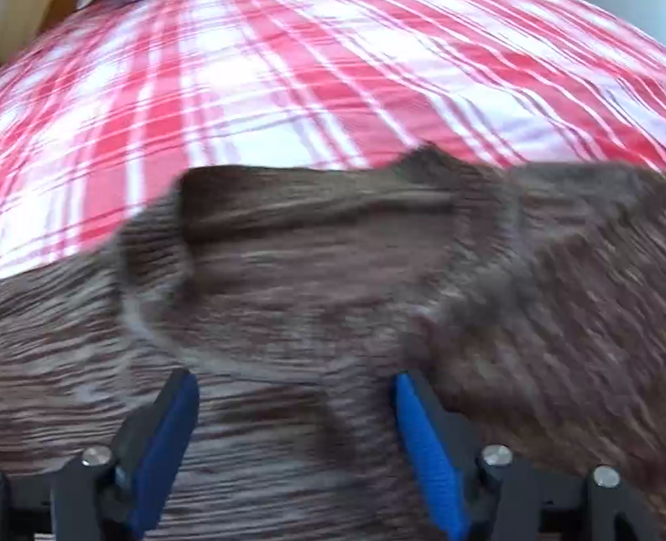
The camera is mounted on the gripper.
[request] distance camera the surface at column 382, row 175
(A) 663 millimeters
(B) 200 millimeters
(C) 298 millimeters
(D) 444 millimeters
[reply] (B) 200 millimeters
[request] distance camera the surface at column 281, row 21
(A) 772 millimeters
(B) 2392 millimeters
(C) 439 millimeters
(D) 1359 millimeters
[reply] (C) 439 millimeters
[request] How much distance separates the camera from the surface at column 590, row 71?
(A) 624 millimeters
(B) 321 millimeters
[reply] (B) 321 millimeters
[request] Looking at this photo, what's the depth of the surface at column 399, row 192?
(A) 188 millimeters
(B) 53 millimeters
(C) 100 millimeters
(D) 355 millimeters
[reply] (A) 188 millimeters
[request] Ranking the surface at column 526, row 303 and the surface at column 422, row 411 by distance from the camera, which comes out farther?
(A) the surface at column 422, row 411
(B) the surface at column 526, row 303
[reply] (B) the surface at column 526, row 303
